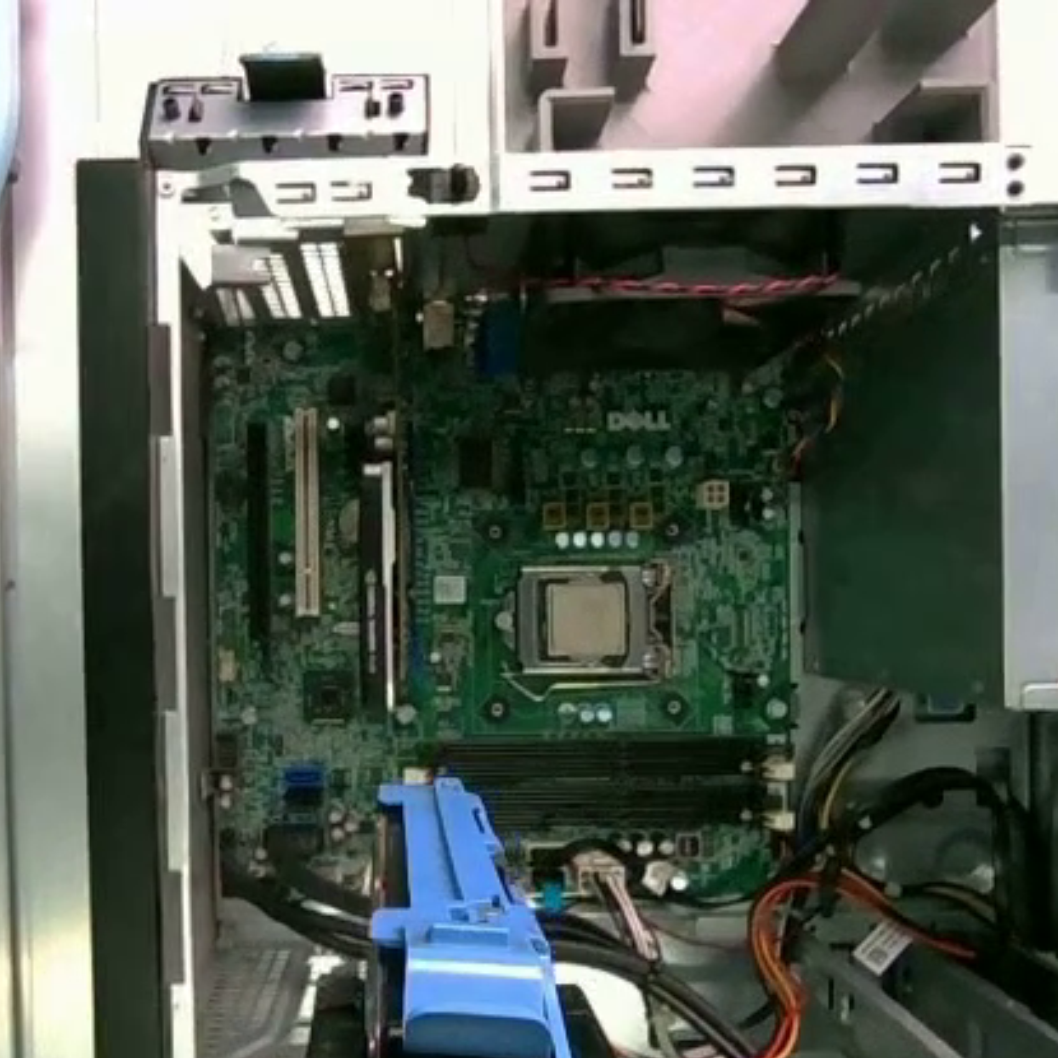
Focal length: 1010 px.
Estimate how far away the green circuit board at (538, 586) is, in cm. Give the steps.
Physical size ≈ 24.2 cm
Edges: (214, 595), (788, 580)
Size in pixels = sqrt((788 - 214)^2 + (595 - 580)^2) = 574 px
Depth = focal length * physical size / size in pixels = 1010 * 24.2 / 574 = 42.6 cm
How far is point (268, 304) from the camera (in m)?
0.393
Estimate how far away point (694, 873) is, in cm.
42.5
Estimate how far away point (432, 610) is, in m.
0.426
